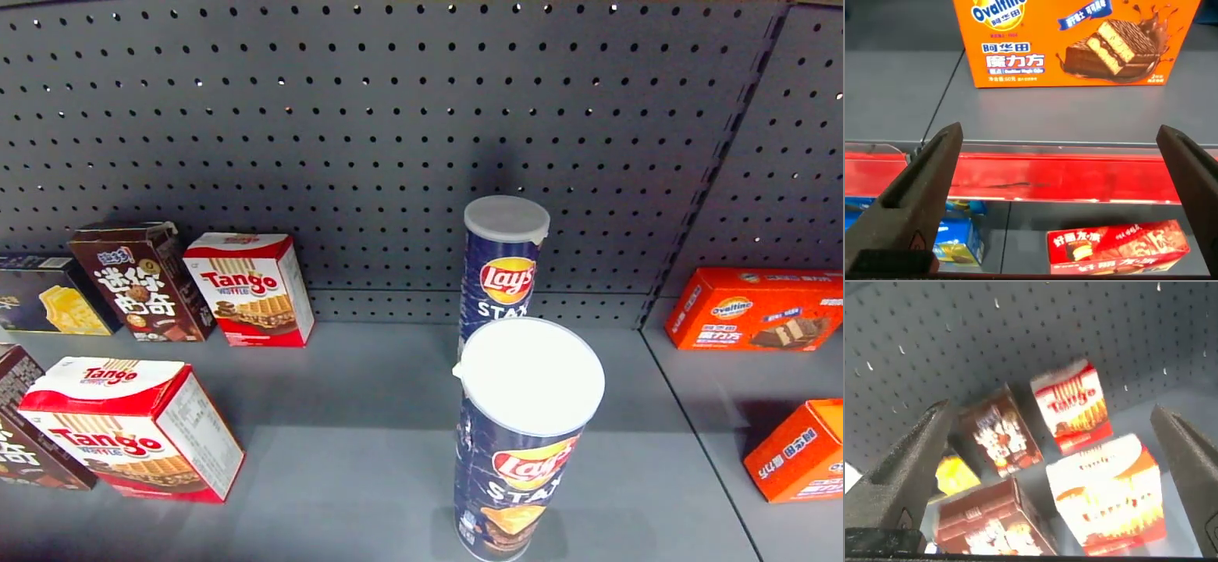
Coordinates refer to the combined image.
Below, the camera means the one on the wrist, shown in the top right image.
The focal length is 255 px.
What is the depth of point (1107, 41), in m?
0.219
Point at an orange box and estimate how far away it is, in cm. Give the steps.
Position in the image: (1075, 39)
Opposite edges: (964, 44), (1181, 44)
Size in pixels = 1181 - 964 = 217 px
Physical size ≈ 18.8 cm
Distance = focal length · physical size / size in pixels = 255 · 18.8 / 217 = 22.1 cm
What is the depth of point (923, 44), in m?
0.308
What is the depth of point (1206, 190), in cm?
8.7
